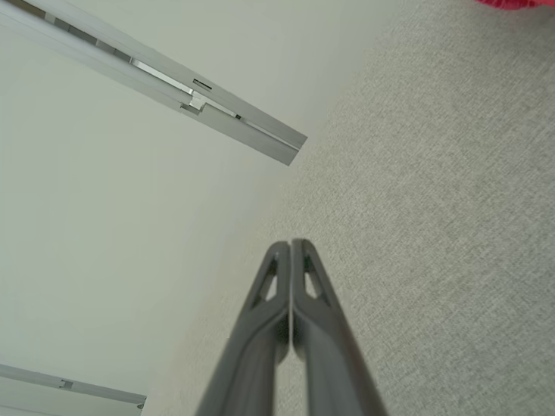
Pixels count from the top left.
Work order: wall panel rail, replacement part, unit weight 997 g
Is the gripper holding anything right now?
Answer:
No, it looks empty.
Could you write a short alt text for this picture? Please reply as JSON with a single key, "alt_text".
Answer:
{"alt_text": "Grey gripper fingers pointing across a speckled grey surface towards pale panels with metal rails, with a bit of something red in the top right corner."}
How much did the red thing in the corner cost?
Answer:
Can't tell from the photo.
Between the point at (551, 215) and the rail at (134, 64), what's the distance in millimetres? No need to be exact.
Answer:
681
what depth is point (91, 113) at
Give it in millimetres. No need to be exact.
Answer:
699
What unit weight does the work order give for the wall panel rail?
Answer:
997 g
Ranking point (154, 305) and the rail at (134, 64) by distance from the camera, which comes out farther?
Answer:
point (154, 305)
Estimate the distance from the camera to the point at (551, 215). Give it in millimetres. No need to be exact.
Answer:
152
